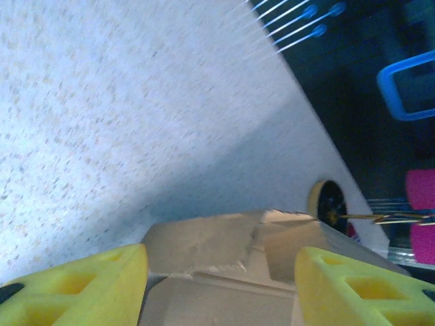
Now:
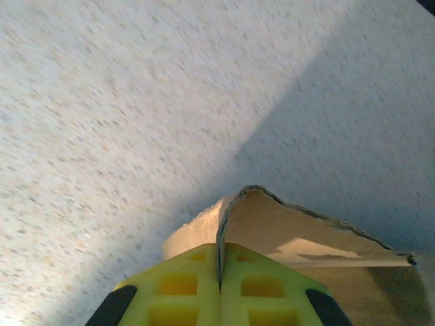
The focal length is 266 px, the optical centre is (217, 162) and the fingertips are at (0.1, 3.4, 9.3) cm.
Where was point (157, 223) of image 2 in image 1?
[125, 212]
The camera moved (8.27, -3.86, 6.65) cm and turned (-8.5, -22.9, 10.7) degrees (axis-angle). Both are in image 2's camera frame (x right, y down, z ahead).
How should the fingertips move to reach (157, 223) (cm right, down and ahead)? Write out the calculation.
Match in image 1: (125, 212)
Lens distortion: small
With the camera's turn undone = (125, 212) rotated by (8.5, 22.9, -10.7) degrees = (241, 176)
Disparity in x = 241 − 157 = 84 px
Pixels from centre = 241 − 217 = 24 px
Depth = (focal length × move right − pixels from centre × move ahead) / disparity = (266 × 8.27 − 24 × 6.65) / 84 = (2199.82 − 159.6) / 84 = 2040.22 / 84 = 24.3 cm
Right of the camera = (x − centre x) × depth / focal length = (157 − 217) × 24.3 / 266 = -5.5 cm
Down from the camera = (y − centre y) × depth / focal length = (223 − 162) × 24.3 / 266 = 5.6 cm
From the fingertips = (right, down, depth) − fingertips = (-5.5, 5.6, 24.3) − (0.1, 3.4, 9.3) = (-5.6, 2.2, 15.0) cm
Between the fingers? no
